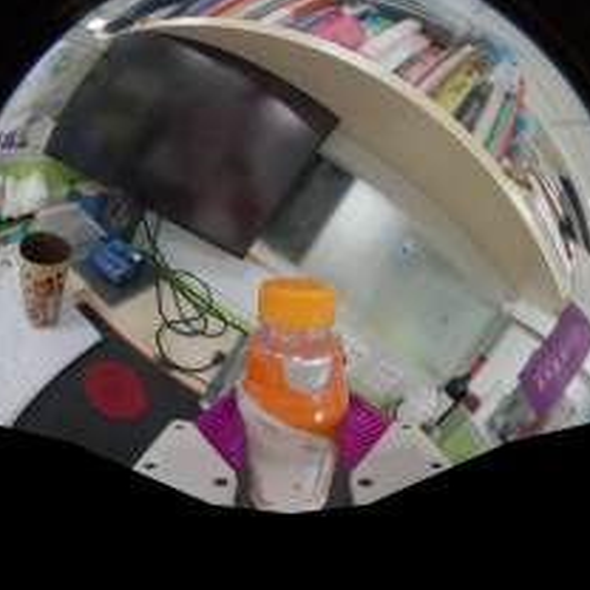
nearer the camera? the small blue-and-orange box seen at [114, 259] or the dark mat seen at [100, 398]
dark mat
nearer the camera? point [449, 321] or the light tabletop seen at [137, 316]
light tabletop seen at [137, 316]
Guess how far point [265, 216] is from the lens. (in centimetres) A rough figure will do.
41
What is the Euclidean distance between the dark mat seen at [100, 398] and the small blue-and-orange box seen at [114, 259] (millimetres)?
269
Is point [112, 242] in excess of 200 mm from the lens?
yes
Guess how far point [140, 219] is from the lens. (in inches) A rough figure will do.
17
